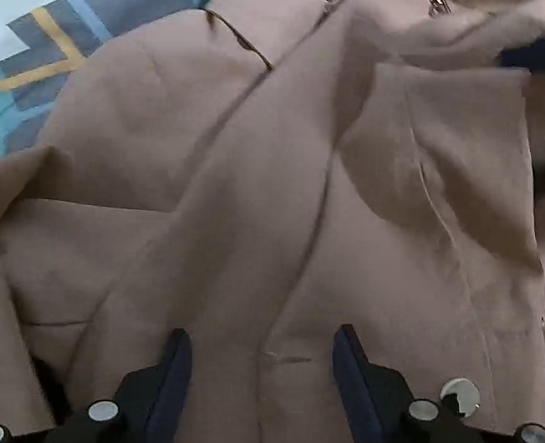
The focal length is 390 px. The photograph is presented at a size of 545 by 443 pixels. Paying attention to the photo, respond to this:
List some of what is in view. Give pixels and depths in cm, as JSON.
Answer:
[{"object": "white snap button", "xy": [460, 389], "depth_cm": 10.4}, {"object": "large dusty-pink jacket", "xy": [257, 197], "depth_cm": 13.3}]

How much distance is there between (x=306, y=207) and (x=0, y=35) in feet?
0.94

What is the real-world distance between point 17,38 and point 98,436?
31.0 cm

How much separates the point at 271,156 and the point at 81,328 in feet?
0.29

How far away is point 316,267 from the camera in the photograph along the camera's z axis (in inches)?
4.87

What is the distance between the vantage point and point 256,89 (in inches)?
6.50

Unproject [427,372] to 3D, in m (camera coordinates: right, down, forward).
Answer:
(0.049, 0.046, 0.109)

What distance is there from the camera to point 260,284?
12.4 centimetres

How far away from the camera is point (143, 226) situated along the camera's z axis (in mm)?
129

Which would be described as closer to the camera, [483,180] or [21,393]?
[21,393]

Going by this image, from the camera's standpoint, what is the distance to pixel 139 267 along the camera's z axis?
120 millimetres

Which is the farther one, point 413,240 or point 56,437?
point 413,240

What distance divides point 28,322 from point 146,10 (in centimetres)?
26.8

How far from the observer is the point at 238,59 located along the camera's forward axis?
18.4cm

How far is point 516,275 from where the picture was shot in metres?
0.12

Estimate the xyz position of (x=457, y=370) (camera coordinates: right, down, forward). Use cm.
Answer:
(6.0, 4.7, 11.0)

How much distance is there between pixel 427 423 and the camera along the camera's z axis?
0.07 meters

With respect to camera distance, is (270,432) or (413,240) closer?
(270,432)
